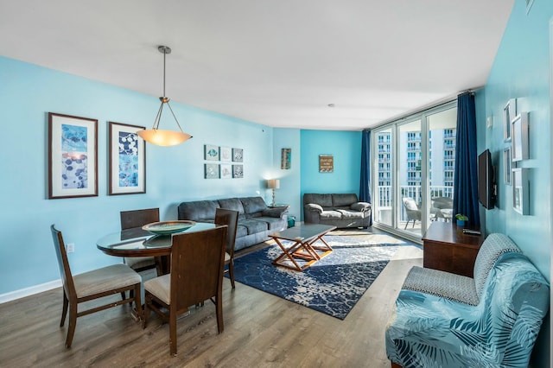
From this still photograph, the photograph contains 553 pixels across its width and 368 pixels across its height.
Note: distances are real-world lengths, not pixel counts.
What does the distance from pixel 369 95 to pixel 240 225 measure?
303 cm

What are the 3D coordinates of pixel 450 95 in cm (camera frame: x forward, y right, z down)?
(404, 276, -141)

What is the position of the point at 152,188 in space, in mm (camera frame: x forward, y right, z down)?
(4066, -1984, 76)

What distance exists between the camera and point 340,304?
8.47 feet

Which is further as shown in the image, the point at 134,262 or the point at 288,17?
the point at 134,262

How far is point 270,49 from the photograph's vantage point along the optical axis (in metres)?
2.59

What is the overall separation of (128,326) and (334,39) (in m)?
3.21

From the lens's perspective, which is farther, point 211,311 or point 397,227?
point 397,227

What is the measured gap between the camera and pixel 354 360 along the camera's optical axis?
5.93ft

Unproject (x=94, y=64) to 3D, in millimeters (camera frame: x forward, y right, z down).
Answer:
(2885, -2064, -1358)

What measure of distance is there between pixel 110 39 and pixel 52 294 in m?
2.82

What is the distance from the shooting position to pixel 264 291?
2.91 meters

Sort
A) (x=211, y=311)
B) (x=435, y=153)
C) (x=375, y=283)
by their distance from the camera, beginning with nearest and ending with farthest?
(x=211, y=311)
(x=375, y=283)
(x=435, y=153)

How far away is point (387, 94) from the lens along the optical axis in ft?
13.0

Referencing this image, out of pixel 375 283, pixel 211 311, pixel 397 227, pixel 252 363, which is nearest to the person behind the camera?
pixel 252 363

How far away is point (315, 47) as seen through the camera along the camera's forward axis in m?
2.54

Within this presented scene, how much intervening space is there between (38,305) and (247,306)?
2.16 meters

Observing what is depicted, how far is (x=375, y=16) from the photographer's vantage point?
206 centimetres

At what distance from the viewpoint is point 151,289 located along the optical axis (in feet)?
6.84

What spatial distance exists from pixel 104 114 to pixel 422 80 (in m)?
4.37

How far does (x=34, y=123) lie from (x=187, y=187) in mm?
2184

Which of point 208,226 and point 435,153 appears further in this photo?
point 435,153

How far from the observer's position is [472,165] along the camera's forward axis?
12.5ft
